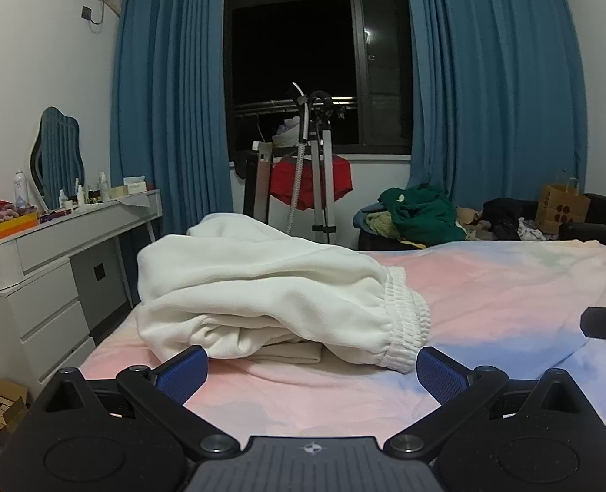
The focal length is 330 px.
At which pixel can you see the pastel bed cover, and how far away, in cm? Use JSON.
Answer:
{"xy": [506, 282], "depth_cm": 59.1}

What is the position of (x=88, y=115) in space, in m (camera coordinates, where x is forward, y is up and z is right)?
(1.641, 0.874, -1.391)

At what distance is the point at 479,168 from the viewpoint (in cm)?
177.3

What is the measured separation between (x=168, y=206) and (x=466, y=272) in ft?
6.123

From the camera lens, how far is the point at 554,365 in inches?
12.47

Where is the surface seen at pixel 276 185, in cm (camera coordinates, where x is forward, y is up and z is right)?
(155.1, 29.2, -12.7)

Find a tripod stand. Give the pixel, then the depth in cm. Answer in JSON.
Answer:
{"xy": [319, 173], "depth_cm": 145.1}

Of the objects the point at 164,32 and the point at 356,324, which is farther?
the point at 164,32

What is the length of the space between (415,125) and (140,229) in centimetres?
186.2

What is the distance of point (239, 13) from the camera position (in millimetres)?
1918

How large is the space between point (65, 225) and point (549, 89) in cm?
287.4

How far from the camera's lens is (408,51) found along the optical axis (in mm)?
1815

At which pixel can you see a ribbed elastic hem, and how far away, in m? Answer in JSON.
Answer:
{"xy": [401, 323], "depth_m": 0.366}

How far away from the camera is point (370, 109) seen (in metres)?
1.963

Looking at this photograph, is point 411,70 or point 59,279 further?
point 411,70

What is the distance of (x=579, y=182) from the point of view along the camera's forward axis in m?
1.687

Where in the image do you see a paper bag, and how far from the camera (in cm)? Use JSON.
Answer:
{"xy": [562, 206], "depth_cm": 150.9}

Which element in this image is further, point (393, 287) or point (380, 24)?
point (380, 24)

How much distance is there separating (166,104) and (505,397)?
2.237 meters

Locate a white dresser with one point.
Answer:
(27,290)

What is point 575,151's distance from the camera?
64.62 inches

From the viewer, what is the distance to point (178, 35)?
174.3cm
